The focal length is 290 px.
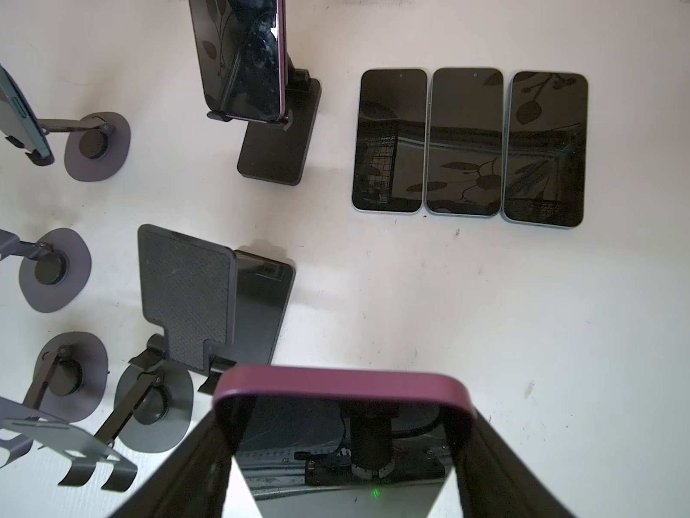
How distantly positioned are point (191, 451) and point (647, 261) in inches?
14.44

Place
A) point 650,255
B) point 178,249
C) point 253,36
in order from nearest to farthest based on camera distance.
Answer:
point 178,249 → point 253,36 → point 650,255

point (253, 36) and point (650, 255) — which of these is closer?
point (253, 36)

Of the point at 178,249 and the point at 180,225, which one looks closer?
the point at 178,249

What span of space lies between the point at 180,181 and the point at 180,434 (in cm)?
24.2

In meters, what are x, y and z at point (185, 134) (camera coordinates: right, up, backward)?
(-0.184, 0.135, -0.330)

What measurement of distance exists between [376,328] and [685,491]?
10.62 inches

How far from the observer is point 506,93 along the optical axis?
0.294m

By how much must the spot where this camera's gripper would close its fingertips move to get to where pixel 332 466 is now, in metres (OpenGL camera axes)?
(-0.003, -0.016, -0.001)

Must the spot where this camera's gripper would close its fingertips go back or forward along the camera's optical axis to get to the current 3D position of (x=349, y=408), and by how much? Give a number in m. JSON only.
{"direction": "back", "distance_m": 0.020}

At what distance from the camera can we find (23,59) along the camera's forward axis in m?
0.369

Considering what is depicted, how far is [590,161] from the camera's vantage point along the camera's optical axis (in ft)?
0.920

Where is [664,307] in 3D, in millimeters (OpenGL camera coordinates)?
(281, -40, -256)

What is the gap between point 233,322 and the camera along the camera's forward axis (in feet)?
0.613

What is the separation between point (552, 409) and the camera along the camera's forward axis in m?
0.254

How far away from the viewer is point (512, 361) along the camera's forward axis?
26.3 cm

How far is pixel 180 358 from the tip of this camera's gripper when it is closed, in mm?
163

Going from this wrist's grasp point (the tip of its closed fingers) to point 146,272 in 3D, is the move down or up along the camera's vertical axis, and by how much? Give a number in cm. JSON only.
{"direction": "up", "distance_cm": 4.0}

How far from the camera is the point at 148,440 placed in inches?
11.12

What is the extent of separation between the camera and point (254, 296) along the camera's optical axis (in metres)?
0.286

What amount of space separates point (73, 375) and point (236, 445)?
320 millimetres

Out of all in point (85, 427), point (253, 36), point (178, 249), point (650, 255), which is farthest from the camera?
point (85, 427)

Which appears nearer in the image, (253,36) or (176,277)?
(176,277)

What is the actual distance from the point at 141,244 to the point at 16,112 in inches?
7.73

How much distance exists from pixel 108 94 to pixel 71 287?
22.0 centimetres

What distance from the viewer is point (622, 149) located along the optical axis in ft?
0.915

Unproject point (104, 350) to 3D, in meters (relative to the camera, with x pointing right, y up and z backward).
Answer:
(-0.249, -0.088, -0.301)
